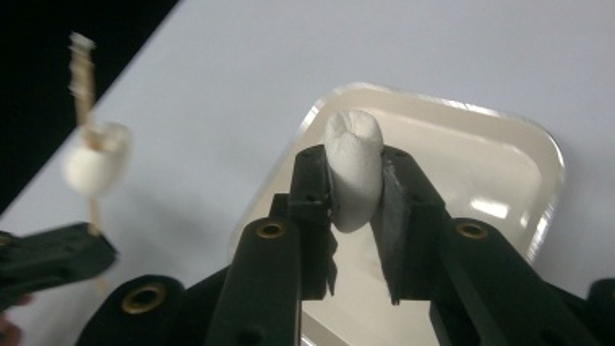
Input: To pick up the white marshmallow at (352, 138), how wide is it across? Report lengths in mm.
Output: 13 mm
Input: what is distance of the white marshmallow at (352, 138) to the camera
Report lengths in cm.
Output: 9.6 cm
